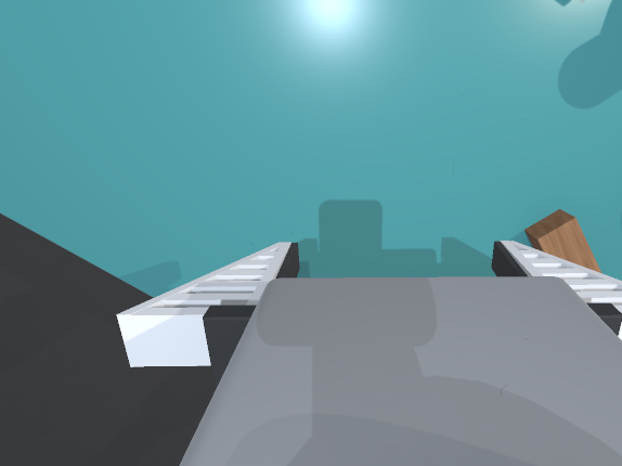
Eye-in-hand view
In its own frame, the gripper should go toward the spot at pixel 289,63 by 55 millimetres to the left and 70 millimetres up.
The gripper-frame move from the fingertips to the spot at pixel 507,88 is 75 millimetres to the right, 56 millimetres up and 115 millimetres forward.
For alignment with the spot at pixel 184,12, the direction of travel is left.
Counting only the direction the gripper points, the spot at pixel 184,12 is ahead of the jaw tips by 103 millimetres.
